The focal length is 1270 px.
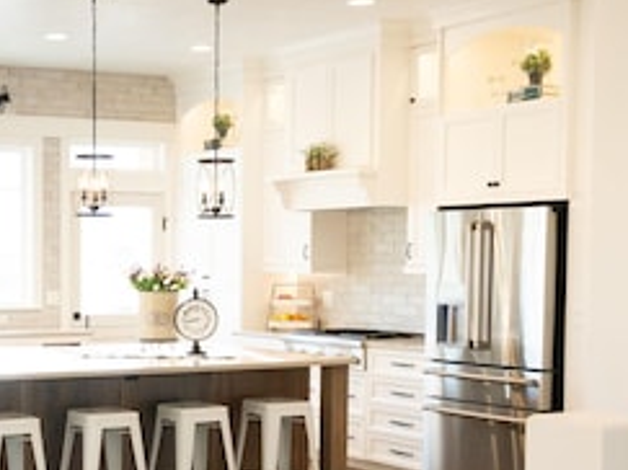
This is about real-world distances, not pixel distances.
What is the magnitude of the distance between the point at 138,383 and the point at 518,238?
86.4 inches

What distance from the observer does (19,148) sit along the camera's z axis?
9702mm

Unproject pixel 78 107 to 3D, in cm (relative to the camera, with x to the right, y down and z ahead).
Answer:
(-185, -101, 997)

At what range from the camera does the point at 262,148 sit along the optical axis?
9.43 m

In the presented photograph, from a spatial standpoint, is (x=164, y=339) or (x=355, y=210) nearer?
(x=164, y=339)

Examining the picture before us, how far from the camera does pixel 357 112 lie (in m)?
8.49

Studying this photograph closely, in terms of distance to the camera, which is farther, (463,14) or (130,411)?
(463,14)

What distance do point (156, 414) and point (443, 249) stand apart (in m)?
1.97

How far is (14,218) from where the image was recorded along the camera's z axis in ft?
32.0

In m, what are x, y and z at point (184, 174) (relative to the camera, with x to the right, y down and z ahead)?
(-1.05, -0.50, 10.37)

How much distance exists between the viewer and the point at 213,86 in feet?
33.0

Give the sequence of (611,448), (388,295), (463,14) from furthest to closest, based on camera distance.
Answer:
(388,295) > (463,14) > (611,448)

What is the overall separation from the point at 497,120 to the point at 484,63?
23.7 inches

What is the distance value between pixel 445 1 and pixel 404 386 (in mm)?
2317

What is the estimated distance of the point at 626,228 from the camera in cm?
537

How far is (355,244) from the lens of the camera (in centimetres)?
931

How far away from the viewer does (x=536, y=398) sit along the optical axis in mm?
7022

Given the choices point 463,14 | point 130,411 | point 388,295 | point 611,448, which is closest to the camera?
point 611,448

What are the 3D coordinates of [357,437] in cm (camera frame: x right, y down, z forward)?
(28, 132, 836)

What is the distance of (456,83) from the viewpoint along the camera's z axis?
25.9 ft

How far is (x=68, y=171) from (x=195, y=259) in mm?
1238

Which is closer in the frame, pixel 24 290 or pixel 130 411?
pixel 130 411

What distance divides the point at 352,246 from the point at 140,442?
3.42 metres
